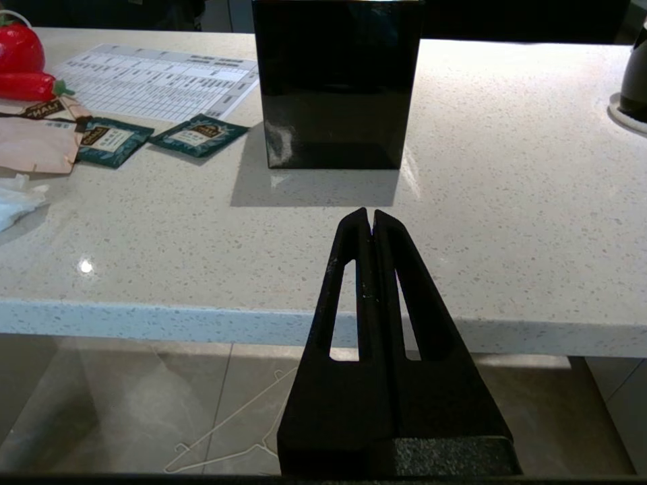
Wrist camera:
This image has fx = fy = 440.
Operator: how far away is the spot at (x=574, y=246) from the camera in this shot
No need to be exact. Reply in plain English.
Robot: The spot at (x=574, y=246) appears at a camera distance of 345 millimeters.
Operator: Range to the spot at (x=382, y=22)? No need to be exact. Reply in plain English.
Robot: The distance from the camera to the spot at (x=382, y=22) is 334 millimeters.
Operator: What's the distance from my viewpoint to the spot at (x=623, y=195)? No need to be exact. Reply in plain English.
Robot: The camera is separated from the spot at (x=623, y=195) by 396 millimeters.
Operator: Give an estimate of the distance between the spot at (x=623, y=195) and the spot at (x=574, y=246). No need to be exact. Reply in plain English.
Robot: As the crow flies, the spot at (x=623, y=195) to the spot at (x=574, y=246) is 104 millimeters.
